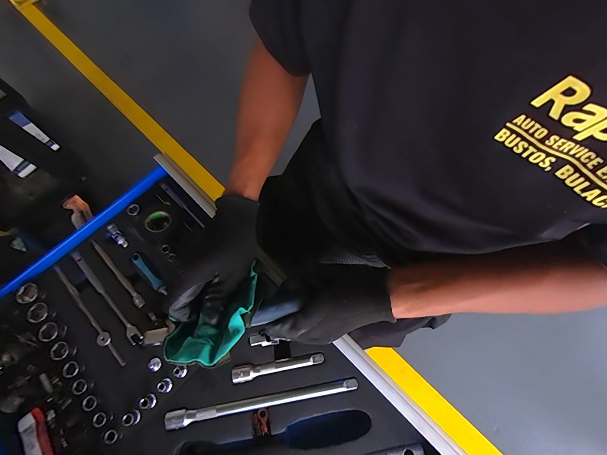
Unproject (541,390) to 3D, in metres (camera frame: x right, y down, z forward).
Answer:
(1.015, 0.695, 1.156)

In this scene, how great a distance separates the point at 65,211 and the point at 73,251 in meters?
1.02

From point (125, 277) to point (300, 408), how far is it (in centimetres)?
32.0

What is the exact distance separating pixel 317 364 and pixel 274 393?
68 mm

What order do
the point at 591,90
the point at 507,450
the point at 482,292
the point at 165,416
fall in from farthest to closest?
the point at 507,450 > the point at 165,416 > the point at 482,292 > the point at 591,90

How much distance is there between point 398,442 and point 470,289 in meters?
0.22

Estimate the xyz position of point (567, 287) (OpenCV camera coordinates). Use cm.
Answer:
(26.6, 6.1, 27.3)

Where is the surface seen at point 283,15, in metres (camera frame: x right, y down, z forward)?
(-0.022, -0.237, 0.302)

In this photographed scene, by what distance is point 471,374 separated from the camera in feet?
3.87

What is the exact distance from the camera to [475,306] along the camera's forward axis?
0.29m

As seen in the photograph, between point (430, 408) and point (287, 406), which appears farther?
point (430, 408)

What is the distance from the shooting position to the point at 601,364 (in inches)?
45.50

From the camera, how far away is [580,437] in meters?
1.07

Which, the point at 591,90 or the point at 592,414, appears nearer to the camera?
the point at 591,90

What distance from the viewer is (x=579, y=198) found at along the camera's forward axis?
0.597 ft

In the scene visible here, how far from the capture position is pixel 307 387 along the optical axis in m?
0.36

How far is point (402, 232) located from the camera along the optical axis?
1.024 ft

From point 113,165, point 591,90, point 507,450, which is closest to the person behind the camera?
point 591,90

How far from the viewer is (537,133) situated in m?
0.18

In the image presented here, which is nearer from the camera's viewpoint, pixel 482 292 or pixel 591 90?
pixel 591 90

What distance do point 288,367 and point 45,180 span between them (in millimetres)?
1415

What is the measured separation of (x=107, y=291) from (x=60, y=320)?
0.07m

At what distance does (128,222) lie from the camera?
438mm
